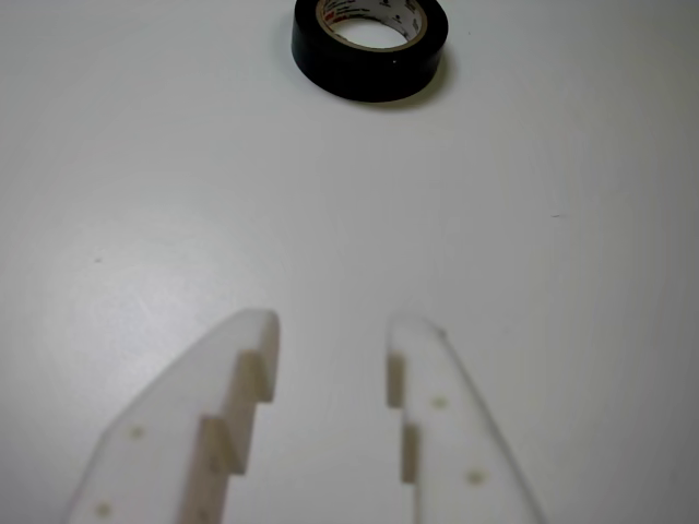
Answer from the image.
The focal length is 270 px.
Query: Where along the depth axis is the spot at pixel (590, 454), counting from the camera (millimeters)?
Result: 195
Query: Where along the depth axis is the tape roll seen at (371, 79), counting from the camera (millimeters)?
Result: 266
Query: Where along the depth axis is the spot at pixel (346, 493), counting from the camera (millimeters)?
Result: 181
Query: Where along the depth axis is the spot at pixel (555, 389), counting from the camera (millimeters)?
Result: 207
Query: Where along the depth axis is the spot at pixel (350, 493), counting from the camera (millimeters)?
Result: 181
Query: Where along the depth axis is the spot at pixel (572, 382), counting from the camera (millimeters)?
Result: 209
